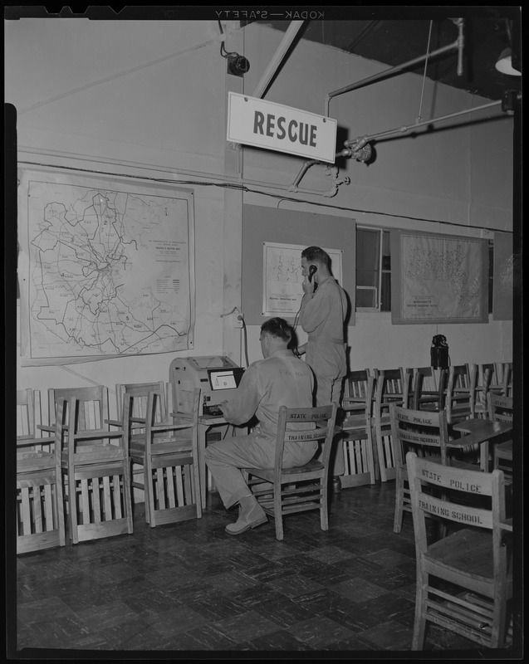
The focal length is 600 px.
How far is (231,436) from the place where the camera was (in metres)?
4.94

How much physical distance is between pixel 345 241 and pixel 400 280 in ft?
3.35

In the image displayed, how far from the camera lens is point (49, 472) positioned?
375 cm

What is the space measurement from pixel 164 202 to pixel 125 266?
2.12 feet

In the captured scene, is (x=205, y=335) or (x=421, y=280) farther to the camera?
(x=421, y=280)

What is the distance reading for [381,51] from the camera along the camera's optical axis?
6445 millimetres

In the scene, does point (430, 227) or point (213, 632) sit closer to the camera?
point (213, 632)

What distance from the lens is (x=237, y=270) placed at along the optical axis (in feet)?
18.0

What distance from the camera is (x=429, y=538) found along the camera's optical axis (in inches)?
148

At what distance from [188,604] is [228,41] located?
4.55 m

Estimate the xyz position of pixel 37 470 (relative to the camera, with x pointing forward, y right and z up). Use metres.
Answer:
(3.71, -1.40, -0.86)

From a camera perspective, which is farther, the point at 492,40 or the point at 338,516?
the point at 492,40

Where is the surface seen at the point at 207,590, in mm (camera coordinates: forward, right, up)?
(3066, -293, -1323)

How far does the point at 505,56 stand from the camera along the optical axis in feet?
13.0

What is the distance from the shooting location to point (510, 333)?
26.9 feet

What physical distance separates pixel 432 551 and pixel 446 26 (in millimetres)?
5249

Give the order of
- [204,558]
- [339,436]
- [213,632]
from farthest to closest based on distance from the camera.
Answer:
1. [339,436]
2. [204,558]
3. [213,632]

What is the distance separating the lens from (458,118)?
7.38 meters

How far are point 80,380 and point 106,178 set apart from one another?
1568 millimetres

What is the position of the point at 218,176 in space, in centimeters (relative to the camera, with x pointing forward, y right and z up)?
(531, -40, 138)

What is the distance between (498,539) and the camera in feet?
6.91

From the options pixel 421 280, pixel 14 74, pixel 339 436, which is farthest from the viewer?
pixel 421 280

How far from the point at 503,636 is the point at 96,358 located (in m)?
3.40
